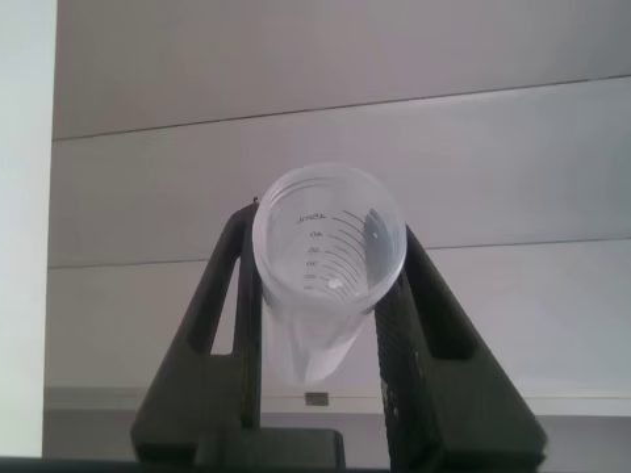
Compute the depth of the surface at (279, 29) in camera coordinates.
(A) 1.08 m (B) 0.69 m
A
Need depth of the surface at (247, 37) from the camera.
(A) 2.22 m (B) 4.48 m (C) 0.54 m (D) 1.09 m
D
Which has more distance from the camera: the surface at (130, 330) or the surface at (24, 192)?
(A) the surface at (130, 330) (B) the surface at (24, 192)
A
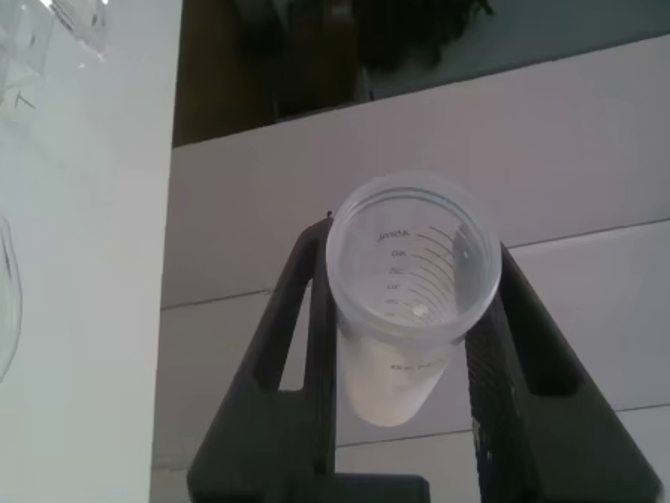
Compute the depth of the surface at (446, 15) in camera coordinates.
(A) 7.06 m (B) 2.49 m (C) 3.53 m (D) 4.99 m
C
Need depth of the surface at (226, 280) from the camera.
(A) 3.61 m (B) 2.15 m (C) 1.28 m (D) 6.05 m
C
Which has more distance from the camera: the surface at (36, 431) or the surface at (241, 207)?
(A) the surface at (36, 431) (B) the surface at (241, 207)
B
